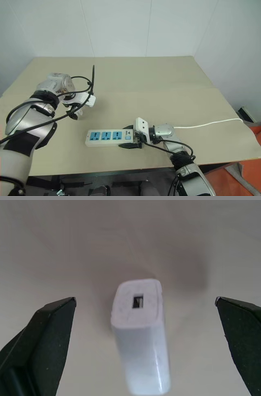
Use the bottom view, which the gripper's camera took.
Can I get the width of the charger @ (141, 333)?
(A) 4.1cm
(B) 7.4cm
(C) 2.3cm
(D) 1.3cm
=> (C)
